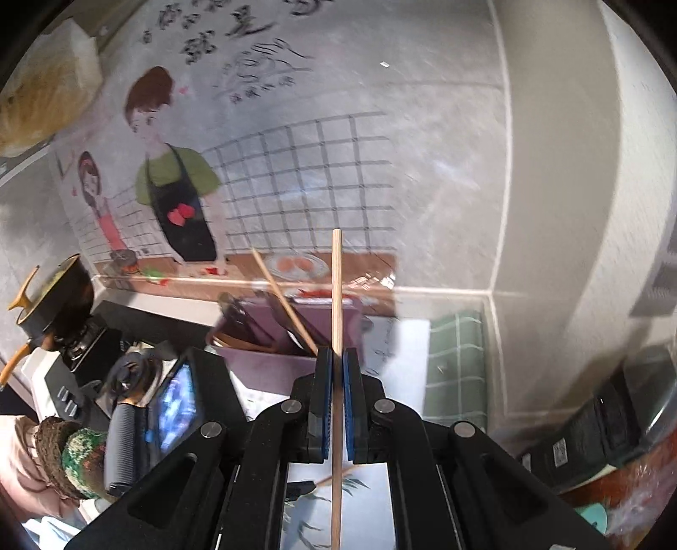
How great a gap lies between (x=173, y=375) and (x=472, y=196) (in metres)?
0.347

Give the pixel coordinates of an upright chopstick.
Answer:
(337, 296)

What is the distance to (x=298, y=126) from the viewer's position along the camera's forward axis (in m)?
0.272

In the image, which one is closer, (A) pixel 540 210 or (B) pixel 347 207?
(A) pixel 540 210

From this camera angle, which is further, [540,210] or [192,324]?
[192,324]

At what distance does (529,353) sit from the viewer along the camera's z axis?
185 millimetres

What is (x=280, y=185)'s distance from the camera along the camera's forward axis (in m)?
0.333

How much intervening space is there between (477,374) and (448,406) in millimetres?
55

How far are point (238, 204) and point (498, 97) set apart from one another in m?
0.384

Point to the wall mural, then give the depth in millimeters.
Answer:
[178,178], 364 millimeters

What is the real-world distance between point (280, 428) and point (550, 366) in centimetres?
20.2

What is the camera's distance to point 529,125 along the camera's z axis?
15.4cm

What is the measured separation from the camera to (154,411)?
0.132 metres

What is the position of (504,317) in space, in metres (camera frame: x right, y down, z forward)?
(0.208, 0.037, 0.275)

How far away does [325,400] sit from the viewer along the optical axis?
83 mm

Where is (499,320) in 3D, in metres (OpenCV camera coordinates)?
(0.214, 0.045, 0.294)

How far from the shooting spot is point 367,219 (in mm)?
334

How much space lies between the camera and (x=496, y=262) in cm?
31.1
